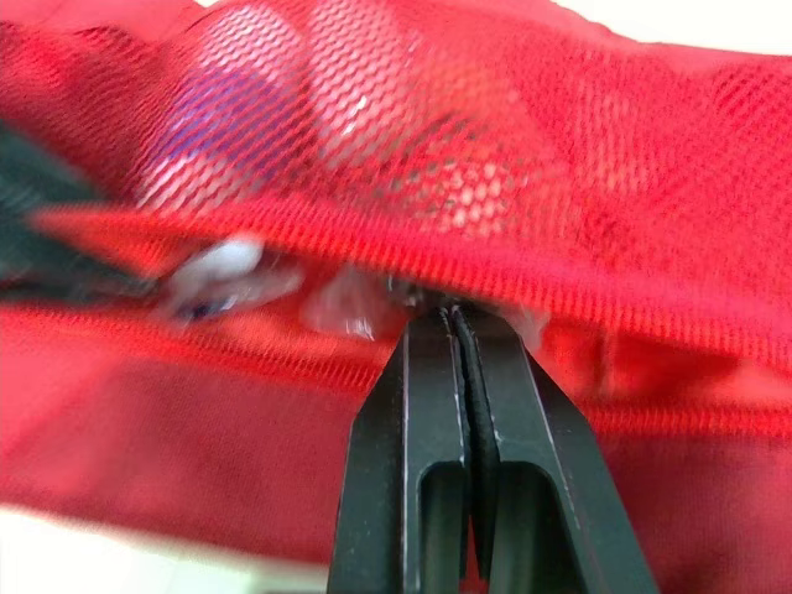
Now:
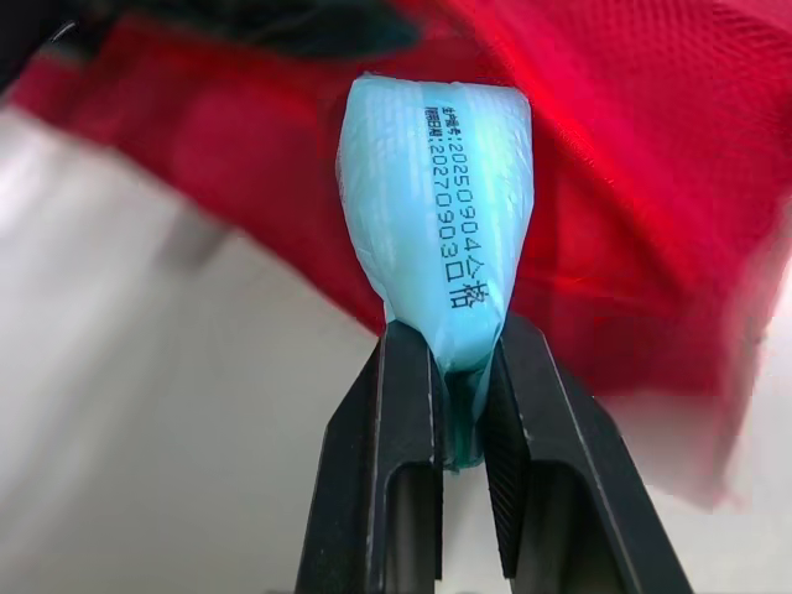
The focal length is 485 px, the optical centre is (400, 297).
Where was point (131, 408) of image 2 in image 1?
out of view
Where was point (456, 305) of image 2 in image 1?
out of view
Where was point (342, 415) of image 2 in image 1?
on the gripper
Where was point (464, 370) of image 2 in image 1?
moved
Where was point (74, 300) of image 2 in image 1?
out of view
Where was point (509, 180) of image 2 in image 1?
moved
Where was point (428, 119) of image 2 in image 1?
out of view
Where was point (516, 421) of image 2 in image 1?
on the gripper
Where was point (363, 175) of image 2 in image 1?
moved
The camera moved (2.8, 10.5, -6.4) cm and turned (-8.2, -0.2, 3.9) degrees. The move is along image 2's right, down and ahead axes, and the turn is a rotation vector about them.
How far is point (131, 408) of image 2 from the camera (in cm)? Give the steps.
Match in image 1: out of view, so can't triangulate
Depth by eye ≈ 11.9 cm
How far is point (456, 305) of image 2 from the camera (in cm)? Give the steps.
Match in image 1: out of view, so can't triangulate
Depth by eye ≈ 7.8 cm
